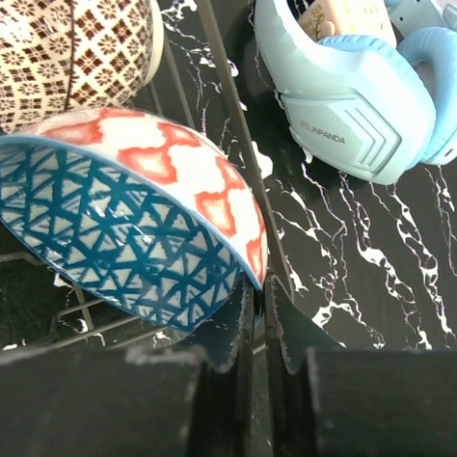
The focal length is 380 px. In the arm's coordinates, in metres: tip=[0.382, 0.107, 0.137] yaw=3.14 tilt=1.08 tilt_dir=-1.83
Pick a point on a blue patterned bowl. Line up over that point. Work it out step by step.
Blue patterned bowl: pixel (125, 231)
Going straight down, the gripper lands at: (183, 288)
Offset right in the picture ≈ -0.047 m
Offset up in the picture ≈ 0.025 m
Picture right, in the arm's axes = (cos(yaw), sin(yaw)) = (cos(3.14), sin(3.14)) = (-1.000, 0.002)
Picture up, in the arm's axes = (-sin(yaw), cos(yaw)) = (-0.002, -1.000)
Move = offset right × picture right + offset up × picture up = -0.047 × (-1.000, 0.002) + 0.025 × (-0.002, -1.000) = (0.047, -0.025) m
Goal = tip + move = (0.382, 0.107) + (0.047, -0.025) = (0.429, 0.082) m
Distance to move = √(0.047² + (-0.025)²) = 0.053 m
Lined up before the move (within 0.02 m)? 0.053 ≥ 0.02, so no
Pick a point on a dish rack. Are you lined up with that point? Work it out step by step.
Dish rack: pixel (232, 116)
Going straight down, the gripper lands at: (183, 288)
Offset right in the picture ≈ 0.033 m
Offset up in the picture ≈ 0.130 m
Picture right, in the arm's axes = (cos(yaw), sin(yaw)) = (cos(3.14), sin(3.14)) = (-1.000, 0.002)
Picture up, in the arm's axes = (-sin(yaw), cos(yaw)) = (-0.002, -1.000)
Move = offset right × picture right + offset up × picture up = 0.033 × (-1.000, 0.002) + 0.130 × (-0.002, -1.000) = (-0.033, -0.130) m
Goal = tip + move = (0.382, 0.107) + (-0.033, -0.130) = (0.349, -0.023) m
Distance to move = √((-0.033)² + (-0.130)²) = 0.134 m
Lined up (within 0.02 m)? 0.134 ≥ 0.02, so no
